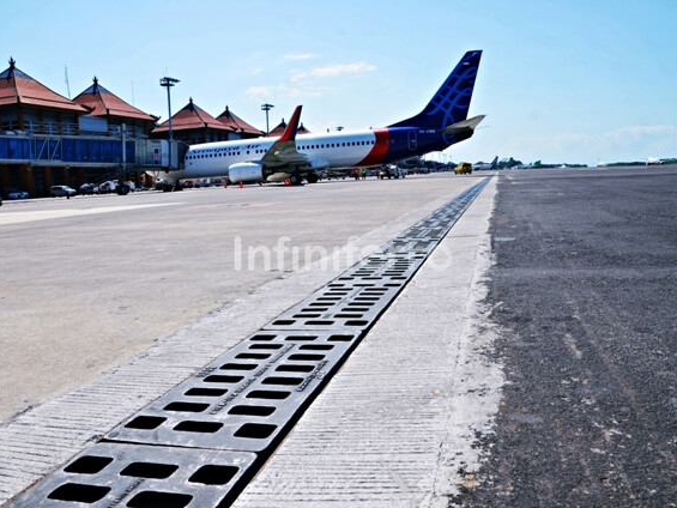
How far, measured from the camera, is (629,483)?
2081 millimetres

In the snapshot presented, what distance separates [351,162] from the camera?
47433mm

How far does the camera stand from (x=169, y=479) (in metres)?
2.24

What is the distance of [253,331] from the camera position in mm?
4386

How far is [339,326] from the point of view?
4.40m

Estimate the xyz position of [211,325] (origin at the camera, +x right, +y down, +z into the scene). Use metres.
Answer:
(-0.93, 0.52, 4.59)

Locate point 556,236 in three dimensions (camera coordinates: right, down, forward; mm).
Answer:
(3184, -254, 9157)

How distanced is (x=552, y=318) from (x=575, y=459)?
88.1 inches

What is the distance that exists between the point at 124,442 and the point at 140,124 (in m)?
79.0

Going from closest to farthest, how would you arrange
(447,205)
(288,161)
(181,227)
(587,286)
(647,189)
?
(587,286)
(181,227)
(447,205)
(647,189)
(288,161)

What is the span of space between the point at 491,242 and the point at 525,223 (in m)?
2.92

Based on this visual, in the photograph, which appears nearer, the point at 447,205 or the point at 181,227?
the point at 181,227

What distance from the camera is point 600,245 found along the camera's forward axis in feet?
26.6

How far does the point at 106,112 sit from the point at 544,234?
6904cm

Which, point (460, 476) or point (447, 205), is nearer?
point (460, 476)

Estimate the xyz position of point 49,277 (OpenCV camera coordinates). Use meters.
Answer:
(-3.25, 0.26, 7.09)

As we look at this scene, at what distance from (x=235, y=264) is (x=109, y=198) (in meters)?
34.8

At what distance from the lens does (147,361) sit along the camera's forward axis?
3.70 meters

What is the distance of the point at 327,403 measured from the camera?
2.96 meters

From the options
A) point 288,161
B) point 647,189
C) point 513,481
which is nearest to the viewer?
point 513,481

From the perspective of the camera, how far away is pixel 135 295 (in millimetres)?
5841

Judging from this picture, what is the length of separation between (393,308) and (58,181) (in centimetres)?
6506

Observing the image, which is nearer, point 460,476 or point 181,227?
point 460,476
